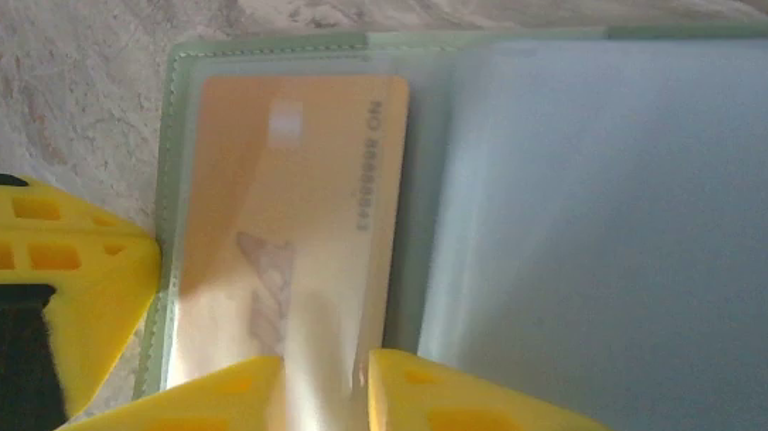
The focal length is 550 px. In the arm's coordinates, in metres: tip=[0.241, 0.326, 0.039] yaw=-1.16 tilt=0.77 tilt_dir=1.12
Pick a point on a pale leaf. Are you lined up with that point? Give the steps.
Pale leaf: pixel (589, 256)
Spot straight below the gripper: (370, 360)
Error right in the image ≈ 0.038 m
Error up in the image ≈ 0.020 m
Image right, in the arm's axes = (cos(yaw), sin(yaw)) = (cos(-1.16), sin(-1.16)) = (0.399, -0.917)
Image up, in the arm's axes = (-sin(yaw), cos(yaw)) = (0.917, 0.399)
Move = error right × image right + error up × image up = 0.038 × (0.399, -0.917) + 0.020 × (0.917, 0.399) = (0.034, -0.027) m
New position = tip + move = (0.241, 0.326) + (0.034, -0.027) = (0.275, 0.299) m
Distance to move = √(0.034² + (-0.027)²) = 0.043 m
Lined up (within 0.02 m)? 0.043 ≥ 0.02, so no
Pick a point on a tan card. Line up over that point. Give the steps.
Tan card: pixel (293, 214)
Spot straight below the gripper: (370, 360)
Error right in the image ≈ -0.017 m
Error up in the image ≈ 0.029 m
Image right, in the arm's axes = (cos(yaw), sin(yaw)) = (cos(-1.16), sin(-1.16)) = (0.399, -0.917)
Image up, in the arm's axes = (-sin(yaw), cos(yaw)) = (0.917, 0.399)
Move = error right × image right + error up × image up = -0.017 × (0.399, -0.917) + 0.029 × (0.917, 0.399) = (0.020, 0.027) m
New position = tip + move = (0.241, 0.326) + (0.020, 0.027) = (0.261, 0.353) m
Distance to move = √(0.020² + 0.027²) = 0.034 m
Lined up before the move (within 0.02 m)? 0.034 ≥ 0.02, so no
